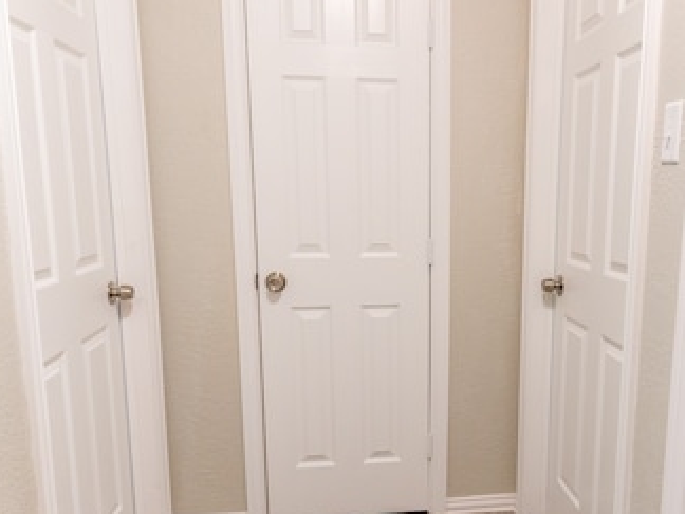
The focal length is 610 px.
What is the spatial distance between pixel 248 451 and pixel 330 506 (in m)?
0.37

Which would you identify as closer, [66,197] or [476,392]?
[66,197]

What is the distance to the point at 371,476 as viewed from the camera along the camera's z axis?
223cm

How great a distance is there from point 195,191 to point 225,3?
59 cm

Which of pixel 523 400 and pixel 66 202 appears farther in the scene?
pixel 523 400

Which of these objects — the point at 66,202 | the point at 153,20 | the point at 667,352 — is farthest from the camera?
the point at 153,20

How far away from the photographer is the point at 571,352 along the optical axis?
186cm

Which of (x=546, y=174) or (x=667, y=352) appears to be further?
(x=546, y=174)

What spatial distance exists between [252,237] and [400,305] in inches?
21.8

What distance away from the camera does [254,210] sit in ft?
6.92

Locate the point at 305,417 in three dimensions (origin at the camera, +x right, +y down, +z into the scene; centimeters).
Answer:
(-12, 58, 220)

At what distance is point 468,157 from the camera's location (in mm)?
2082

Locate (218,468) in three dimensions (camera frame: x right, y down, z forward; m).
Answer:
(-0.42, 0.76, 2.22)

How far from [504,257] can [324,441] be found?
935mm

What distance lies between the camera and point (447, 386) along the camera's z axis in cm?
217

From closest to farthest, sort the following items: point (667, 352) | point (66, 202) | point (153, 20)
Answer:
point (667, 352) → point (66, 202) → point (153, 20)

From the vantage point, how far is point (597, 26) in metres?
1.66

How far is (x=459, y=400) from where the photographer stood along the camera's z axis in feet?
7.19

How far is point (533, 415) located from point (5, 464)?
1.57 meters

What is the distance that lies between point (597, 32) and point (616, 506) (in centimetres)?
128

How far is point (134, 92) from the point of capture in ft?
6.61

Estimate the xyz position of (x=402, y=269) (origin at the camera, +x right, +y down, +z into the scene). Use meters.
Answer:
(0.22, 0.05, 2.13)

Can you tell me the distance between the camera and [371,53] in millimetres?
2051
